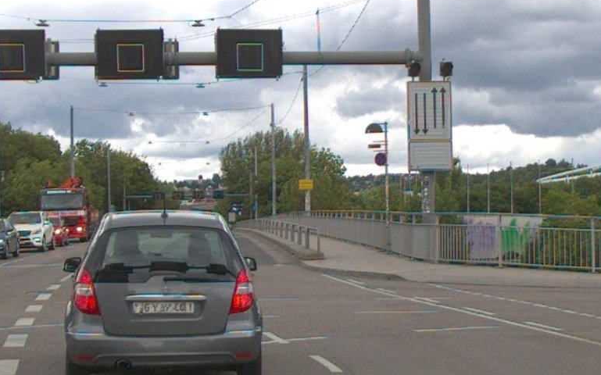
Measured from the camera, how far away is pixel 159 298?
10523 mm

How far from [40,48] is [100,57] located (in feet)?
5.32

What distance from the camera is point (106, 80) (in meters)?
35.4

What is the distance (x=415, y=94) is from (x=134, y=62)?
7825 millimetres

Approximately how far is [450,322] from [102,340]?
8.86 metres

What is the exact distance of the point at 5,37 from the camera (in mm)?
34381

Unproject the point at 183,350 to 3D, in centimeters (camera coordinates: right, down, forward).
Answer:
(-97, 128, 1045)

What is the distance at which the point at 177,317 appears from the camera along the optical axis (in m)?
10.6

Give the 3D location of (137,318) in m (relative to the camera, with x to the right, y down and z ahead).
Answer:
(-1.34, 1.03, 10.41)

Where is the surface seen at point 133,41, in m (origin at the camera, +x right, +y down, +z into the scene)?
(-4.55, -3.81, 34.73)

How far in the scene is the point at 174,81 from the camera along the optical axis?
35.8m

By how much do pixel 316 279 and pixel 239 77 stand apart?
782 cm

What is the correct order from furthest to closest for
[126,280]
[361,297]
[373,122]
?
[373,122]
[361,297]
[126,280]

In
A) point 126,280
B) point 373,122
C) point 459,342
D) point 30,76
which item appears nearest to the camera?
point 126,280

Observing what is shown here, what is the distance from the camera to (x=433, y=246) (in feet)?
111

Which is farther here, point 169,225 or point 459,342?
point 459,342

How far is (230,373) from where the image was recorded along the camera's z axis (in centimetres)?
1096

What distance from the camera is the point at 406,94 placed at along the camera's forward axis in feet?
115

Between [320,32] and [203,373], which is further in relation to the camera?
[320,32]

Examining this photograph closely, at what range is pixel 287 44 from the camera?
116 feet

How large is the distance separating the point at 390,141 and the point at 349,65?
17.6 feet

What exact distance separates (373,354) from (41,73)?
878 inches

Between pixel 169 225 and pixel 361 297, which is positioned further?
pixel 361 297
